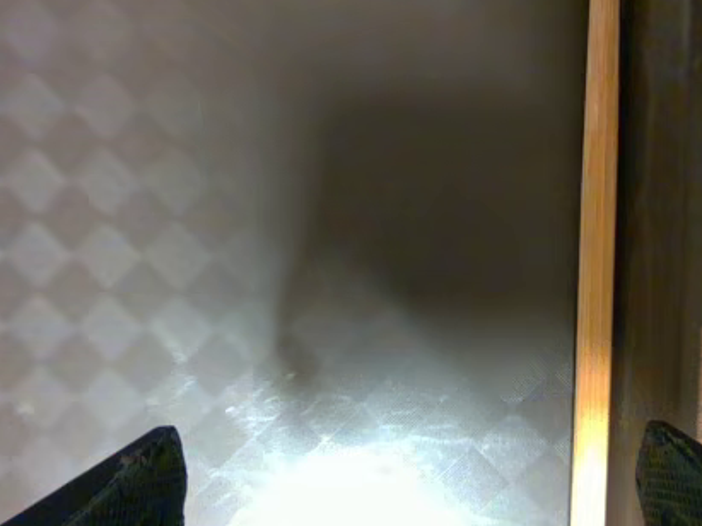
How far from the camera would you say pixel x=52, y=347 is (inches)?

5.7

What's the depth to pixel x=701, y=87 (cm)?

11.5

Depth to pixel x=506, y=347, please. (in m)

0.126

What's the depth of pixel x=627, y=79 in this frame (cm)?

11.6

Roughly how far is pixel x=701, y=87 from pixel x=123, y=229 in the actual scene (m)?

0.138

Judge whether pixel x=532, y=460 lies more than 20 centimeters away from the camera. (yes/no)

No

